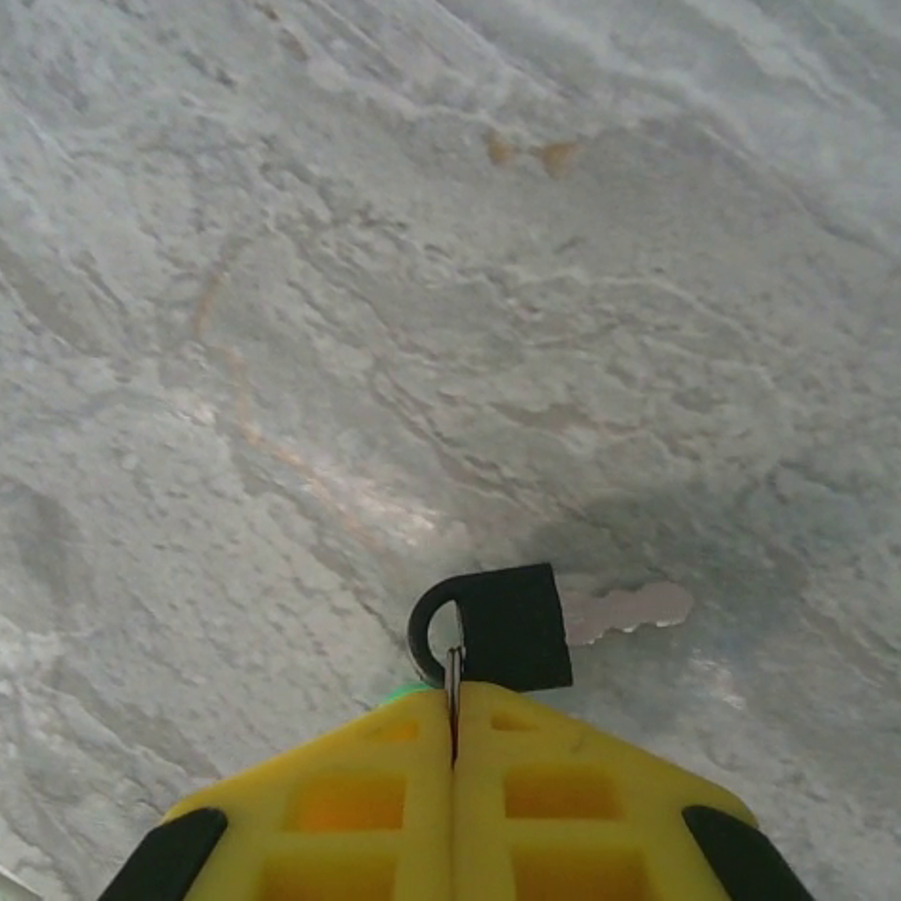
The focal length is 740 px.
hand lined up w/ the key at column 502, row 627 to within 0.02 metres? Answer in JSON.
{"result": true}
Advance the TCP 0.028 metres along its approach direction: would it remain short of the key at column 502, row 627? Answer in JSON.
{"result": false}
